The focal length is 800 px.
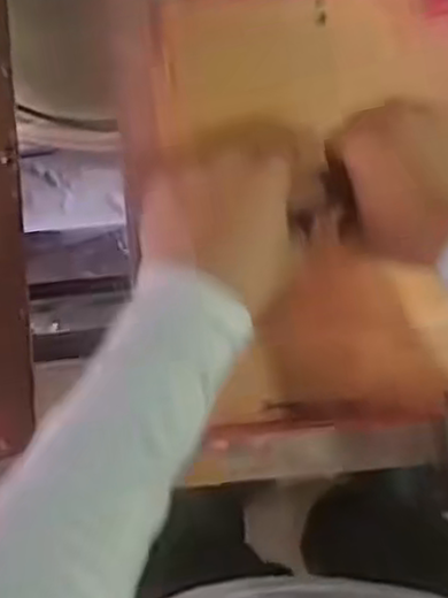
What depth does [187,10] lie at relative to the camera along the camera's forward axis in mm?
598

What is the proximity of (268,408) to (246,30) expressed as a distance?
0.284 m

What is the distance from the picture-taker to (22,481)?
420 millimetres

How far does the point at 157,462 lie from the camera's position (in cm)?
42.2

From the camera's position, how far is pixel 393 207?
1.522 ft

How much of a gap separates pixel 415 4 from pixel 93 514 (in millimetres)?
434

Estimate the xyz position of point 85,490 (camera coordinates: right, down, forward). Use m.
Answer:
(-0.069, 0.093, 0.416)

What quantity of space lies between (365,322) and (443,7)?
24.8cm

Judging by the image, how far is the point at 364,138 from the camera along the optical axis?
463 millimetres

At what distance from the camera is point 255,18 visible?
60.6cm

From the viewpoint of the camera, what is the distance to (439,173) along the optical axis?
1.507 feet

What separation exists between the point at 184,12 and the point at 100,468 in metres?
0.354

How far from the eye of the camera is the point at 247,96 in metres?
0.608

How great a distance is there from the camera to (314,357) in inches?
23.20

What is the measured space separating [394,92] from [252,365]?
0.228 meters

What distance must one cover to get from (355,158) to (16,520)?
0.870 ft

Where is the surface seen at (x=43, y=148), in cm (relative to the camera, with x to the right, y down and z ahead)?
(-26.9, -22.3, 116.3)

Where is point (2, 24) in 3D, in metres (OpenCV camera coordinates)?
(-0.176, -0.217, 0.604)
